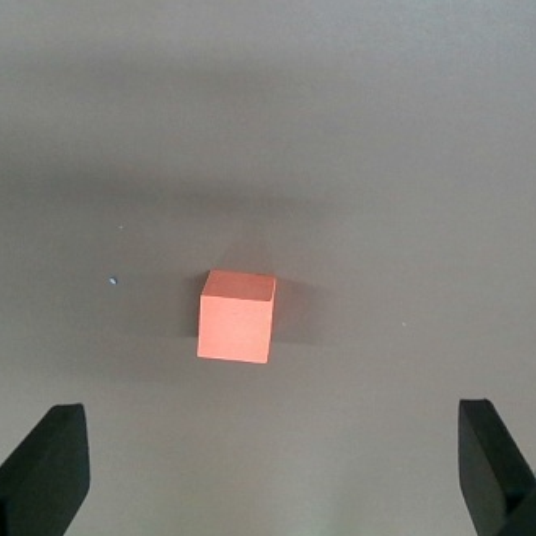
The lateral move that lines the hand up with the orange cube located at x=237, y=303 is 5.3 centimetres to the left.
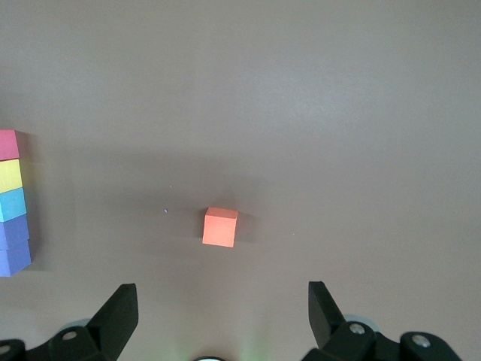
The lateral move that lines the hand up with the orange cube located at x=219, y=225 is 3.0 centimetres to the left.
